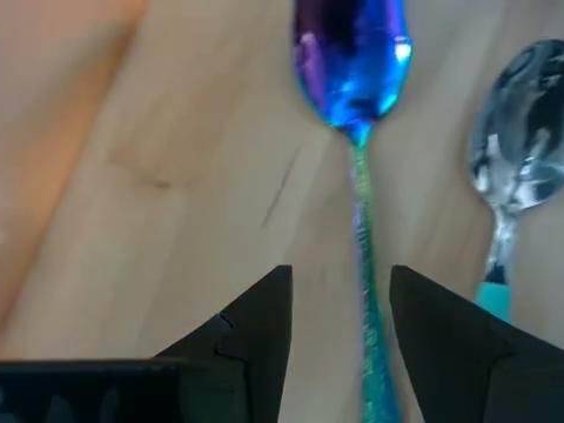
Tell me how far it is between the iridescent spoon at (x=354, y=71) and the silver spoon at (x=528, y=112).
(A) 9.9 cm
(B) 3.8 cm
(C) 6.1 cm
C
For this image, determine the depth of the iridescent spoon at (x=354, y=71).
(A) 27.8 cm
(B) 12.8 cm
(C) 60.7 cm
B
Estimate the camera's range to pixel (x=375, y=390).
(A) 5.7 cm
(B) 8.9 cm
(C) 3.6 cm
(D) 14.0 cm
D
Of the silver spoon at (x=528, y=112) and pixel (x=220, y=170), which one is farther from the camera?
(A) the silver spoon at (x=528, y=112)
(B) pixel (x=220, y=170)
B
